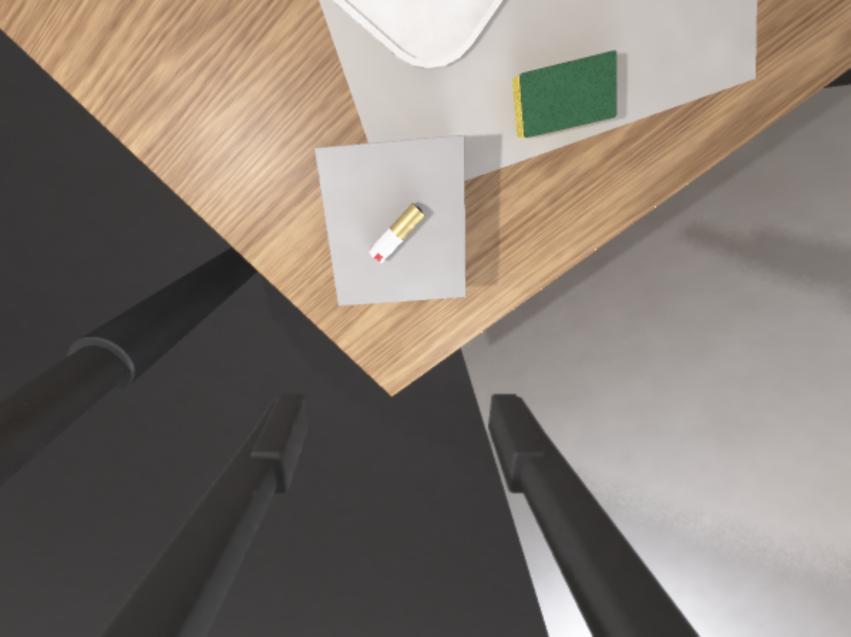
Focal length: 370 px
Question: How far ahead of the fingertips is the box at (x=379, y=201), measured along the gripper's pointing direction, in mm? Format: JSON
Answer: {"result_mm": 274}

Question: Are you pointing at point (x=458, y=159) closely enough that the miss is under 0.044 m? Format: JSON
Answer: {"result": false}

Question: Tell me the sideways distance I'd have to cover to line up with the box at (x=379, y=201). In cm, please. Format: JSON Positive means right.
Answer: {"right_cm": -1.8}

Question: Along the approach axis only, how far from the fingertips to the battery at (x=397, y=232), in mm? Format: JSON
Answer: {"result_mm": 256}

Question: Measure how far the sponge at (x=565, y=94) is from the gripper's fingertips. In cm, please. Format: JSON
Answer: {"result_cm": 38.2}

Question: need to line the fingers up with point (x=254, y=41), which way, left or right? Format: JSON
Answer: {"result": "left"}

